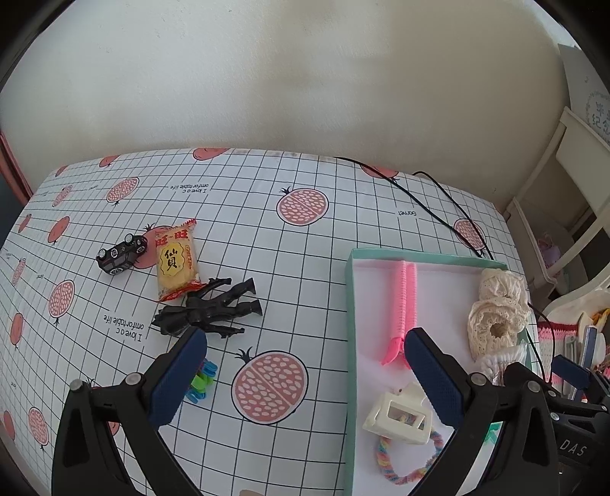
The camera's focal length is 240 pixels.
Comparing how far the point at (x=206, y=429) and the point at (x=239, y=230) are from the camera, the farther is the point at (x=239, y=230).
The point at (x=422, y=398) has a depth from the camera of 6.2 inches.
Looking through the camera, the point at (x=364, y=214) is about 11.7 inches away.
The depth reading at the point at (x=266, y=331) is 8.3 inches.
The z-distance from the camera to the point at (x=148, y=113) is 14.1 inches.
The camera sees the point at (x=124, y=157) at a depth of 14.3 inches.
